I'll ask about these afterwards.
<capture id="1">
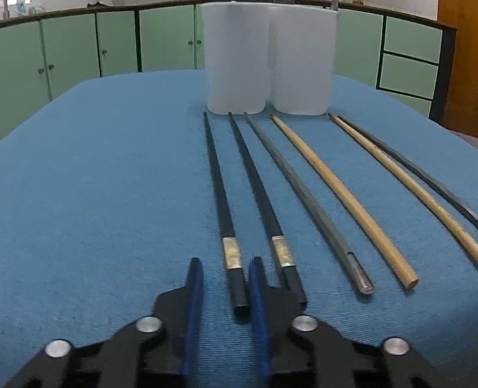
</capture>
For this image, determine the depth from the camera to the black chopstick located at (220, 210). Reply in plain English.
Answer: The range from the camera to the black chopstick located at (220, 210) is 168 mm.
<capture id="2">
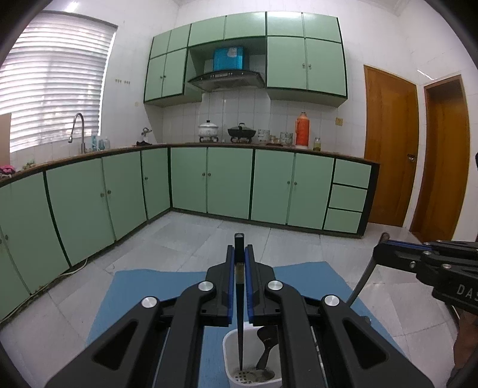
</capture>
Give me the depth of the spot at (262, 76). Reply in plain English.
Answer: The camera sees the spot at (262, 76) at a depth of 1826 mm.
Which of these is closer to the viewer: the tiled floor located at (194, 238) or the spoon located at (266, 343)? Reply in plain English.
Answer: For the tiled floor located at (194, 238) versus the spoon located at (266, 343), closer to the camera is the spoon.
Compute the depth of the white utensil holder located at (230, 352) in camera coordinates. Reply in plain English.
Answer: The estimated depth of the white utensil holder located at (230, 352) from the camera is 142 mm.
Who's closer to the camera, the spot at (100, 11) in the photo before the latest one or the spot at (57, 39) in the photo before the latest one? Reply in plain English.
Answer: The spot at (100, 11) in the photo before the latest one and the spot at (57, 39) in the photo before the latest one differ in depth, and the closer of them is the spot at (57, 39) in the photo before the latest one.
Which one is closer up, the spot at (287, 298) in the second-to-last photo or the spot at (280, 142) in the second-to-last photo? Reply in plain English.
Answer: Depth-wise, of the spot at (287, 298) in the second-to-last photo and the spot at (280, 142) in the second-to-last photo, the nearer is the spot at (287, 298) in the second-to-last photo.
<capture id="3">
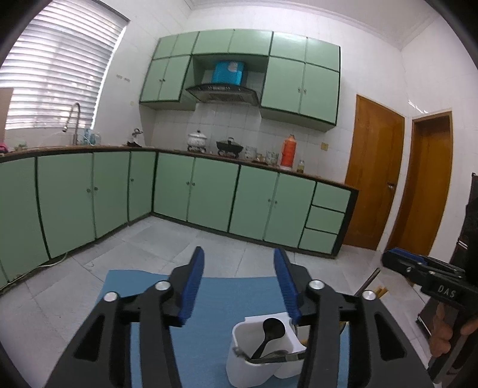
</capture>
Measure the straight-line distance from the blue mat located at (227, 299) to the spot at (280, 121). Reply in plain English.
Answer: Taking depth into account, the blue mat located at (227, 299) and the spot at (280, 121) are 2101 mm apart.
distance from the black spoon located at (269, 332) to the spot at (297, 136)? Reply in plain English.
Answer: The vector from the black spoon located at (269, 332) to the spot at (297, 136) has a length of 2191 mm.
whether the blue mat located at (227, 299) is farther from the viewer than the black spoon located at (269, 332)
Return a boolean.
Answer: true
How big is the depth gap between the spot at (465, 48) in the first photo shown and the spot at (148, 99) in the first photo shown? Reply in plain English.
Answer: Behind the spot at (148, 99) in the first photo shown, at a greater camera distance, sits the spot at (465, 48) in the first photo shown, by 1273 mm.
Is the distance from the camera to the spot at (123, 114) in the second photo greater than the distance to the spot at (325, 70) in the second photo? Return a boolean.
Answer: true
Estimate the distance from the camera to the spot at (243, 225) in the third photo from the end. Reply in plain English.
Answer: The spot at (243, 225) in the third photo from the end lies at roughly 160 mm from the camera.
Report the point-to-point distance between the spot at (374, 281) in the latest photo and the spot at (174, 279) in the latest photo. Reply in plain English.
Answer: Straight-line distance, the spot at (374, 281) in the latest photo to the spot at (174, 279) in the latest photo: 2026 mm.
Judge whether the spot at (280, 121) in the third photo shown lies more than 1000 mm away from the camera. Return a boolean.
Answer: true
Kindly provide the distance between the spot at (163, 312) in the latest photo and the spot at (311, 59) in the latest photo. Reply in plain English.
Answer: As the crow flies, the spot at (163, 312) in the latest photo to the spot at (311, 59) in the latest photo is 2219 mm.
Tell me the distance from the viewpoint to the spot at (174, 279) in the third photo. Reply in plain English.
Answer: The spot at (174, 279) in the third photo lies at roughly 85 mm from the camera.
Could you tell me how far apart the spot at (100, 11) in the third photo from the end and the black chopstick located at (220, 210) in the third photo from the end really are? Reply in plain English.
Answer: Measured in 3D, the distance from the spot at (100, 11) in the third photo from the end to the black chopstick located at (220, 210) in the third photo from the end is 1984 mm.
